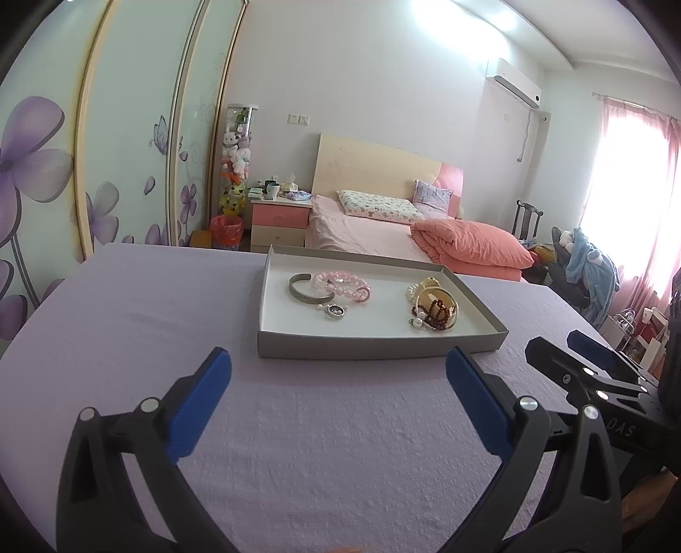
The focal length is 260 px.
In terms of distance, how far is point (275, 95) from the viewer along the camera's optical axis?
172.8cm

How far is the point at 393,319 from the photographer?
0.347 m

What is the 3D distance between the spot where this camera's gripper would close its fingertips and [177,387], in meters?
0.081

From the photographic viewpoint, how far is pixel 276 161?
6.599 feet

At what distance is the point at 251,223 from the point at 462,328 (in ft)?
6.393

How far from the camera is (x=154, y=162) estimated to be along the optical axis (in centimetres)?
92.7

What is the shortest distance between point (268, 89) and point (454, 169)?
1894mm

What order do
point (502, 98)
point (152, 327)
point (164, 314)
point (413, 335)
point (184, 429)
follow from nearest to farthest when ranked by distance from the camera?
point (184, 429) < point (152, 327) < point (164, 314) < point (413, 335) < point (502, 98)

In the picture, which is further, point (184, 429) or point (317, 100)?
point (317, 100)

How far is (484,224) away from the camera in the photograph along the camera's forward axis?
1.516 m

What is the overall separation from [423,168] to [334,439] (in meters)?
2.480

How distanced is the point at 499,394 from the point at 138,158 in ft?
4.162

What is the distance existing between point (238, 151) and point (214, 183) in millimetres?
379

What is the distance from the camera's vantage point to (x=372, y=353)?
0.265m

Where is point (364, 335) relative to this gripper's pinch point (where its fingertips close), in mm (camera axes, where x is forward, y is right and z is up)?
(178, 29, -35)

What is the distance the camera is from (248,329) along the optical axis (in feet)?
0.904

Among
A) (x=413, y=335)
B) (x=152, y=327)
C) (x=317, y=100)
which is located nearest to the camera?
(x=152, y=327)

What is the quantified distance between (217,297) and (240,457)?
214mm

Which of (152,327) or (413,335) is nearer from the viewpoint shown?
(152,327)

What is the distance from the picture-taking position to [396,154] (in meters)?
2.123

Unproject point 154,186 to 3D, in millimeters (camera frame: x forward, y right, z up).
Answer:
(990, -912, 443)

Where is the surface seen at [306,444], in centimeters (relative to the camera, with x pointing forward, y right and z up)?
(17.4, -2.6, -13.1)

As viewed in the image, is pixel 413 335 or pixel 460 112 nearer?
pixel 413 335

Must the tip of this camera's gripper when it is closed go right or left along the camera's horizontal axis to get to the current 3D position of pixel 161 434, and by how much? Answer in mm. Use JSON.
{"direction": "left", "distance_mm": 53}

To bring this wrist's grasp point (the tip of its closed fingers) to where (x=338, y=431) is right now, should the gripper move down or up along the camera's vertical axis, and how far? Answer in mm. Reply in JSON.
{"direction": "down", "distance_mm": 94}

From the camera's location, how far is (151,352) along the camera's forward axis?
20.8 cm

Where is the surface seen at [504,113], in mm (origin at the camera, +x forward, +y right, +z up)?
(2090, 1875, 1863)
